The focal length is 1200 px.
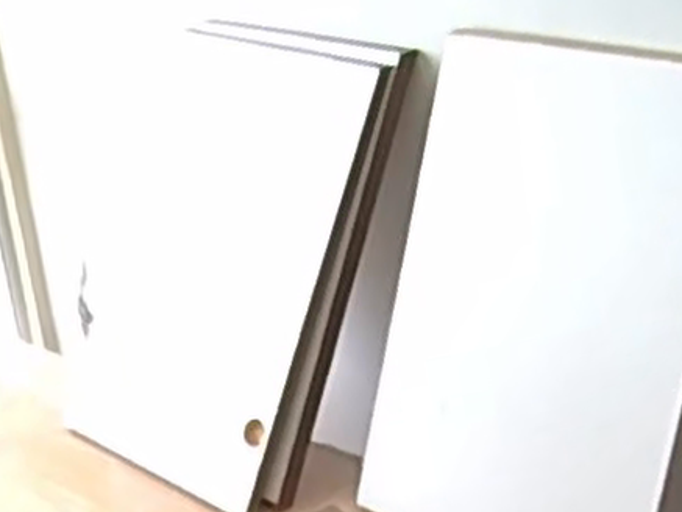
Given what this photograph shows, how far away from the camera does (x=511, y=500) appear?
4.205 ft

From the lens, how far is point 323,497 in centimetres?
139.4

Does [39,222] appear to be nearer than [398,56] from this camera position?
No

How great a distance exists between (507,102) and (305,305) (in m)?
0.329

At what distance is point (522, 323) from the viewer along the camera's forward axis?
129.3cm

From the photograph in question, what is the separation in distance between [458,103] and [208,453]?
20.58 inches

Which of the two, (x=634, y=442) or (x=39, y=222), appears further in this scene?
(x=39, y=222)

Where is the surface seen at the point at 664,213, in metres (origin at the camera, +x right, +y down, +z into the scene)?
(0.312, -0.041, 1.173)

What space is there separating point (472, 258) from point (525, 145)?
0.449 ft

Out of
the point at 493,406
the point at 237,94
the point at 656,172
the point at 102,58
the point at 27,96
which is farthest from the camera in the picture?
the point at 27,96

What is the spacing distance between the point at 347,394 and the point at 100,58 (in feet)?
2.499

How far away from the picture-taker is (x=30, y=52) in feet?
6.769

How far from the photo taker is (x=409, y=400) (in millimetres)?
1363

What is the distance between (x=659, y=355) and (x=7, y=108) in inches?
51.93

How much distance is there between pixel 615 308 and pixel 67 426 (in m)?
0.764

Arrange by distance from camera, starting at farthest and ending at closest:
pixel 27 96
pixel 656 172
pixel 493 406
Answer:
pixel 27 96
pixel 493 406
pixel 656 172

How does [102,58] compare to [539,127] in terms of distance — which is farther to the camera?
[102,58]

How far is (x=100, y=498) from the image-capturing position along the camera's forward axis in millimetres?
1452

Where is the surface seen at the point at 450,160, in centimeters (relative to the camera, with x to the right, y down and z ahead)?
(12.1, -10.6, 134.0)

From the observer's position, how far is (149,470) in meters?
1.484

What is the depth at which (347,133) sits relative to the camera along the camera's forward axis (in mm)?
1399

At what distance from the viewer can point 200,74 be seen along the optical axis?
1.629 metres

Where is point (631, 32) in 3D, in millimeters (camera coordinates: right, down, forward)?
(300, -231, 1260)
